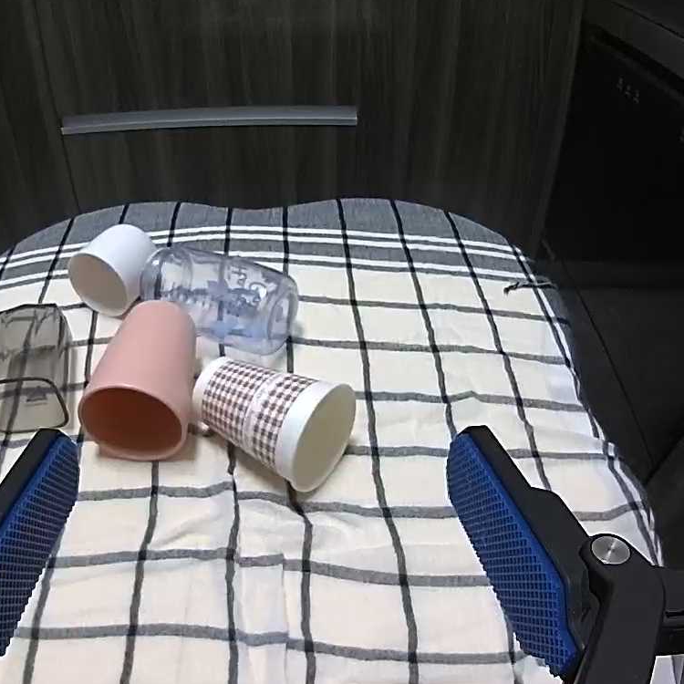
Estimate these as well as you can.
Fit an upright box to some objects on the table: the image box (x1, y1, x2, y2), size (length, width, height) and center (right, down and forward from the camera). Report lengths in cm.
- checkered paper cup: [192, 358, 356, 491]; [10.2, 6.0, 6.8]; [-4.9, 5.6, 36.0] cm
- pink cup: [78, 301, 196, 461]; [9.5, 8.0, 7.1]; [-14.2, 2.6, 38.4] cm

